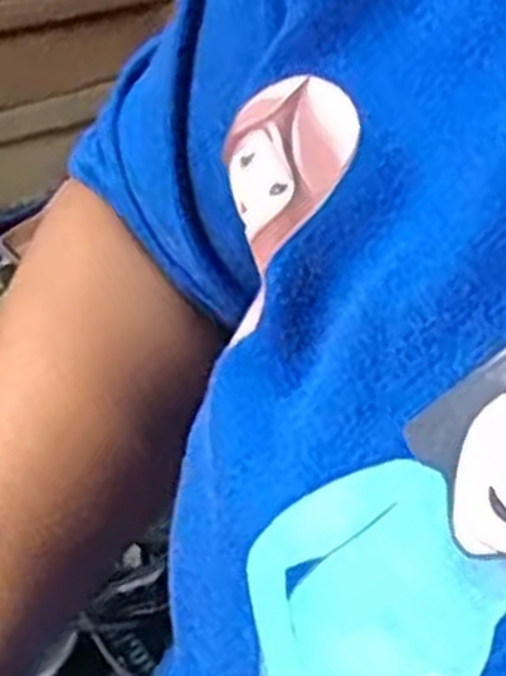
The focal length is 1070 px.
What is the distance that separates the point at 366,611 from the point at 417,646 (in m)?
0.01

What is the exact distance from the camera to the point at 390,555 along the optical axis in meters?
0.18

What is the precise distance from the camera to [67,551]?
0.31 m

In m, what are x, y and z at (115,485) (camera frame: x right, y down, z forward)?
(-0.042, 0.045, 0.322)

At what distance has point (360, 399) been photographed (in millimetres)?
194

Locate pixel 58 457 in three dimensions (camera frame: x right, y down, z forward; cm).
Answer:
(-5.7, 3.5, 30.8)

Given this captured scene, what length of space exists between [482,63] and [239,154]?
5.5 centimetres

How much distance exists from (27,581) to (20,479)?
29 mm

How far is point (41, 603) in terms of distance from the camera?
29.6cm

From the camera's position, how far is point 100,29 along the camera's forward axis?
1.18 meters

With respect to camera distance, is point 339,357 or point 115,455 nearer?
point 339,357

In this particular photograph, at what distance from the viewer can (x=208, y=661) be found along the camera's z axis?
0.684ft

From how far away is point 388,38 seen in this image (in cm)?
21.9

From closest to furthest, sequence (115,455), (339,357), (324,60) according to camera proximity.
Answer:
(339,357) → (324,60) → (115,455)

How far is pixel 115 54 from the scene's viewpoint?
1.20 metres

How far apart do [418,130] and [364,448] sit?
6.4 centimetres

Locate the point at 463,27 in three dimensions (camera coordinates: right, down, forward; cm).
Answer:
(3.9, -5.7, 20.7)

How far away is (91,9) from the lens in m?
1.16

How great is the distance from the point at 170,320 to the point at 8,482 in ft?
0.25

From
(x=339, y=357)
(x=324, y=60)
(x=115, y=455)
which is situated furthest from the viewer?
(x=115, y=455)

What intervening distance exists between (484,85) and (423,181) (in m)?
0.02

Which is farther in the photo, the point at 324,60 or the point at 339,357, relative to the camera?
the point at 324,60
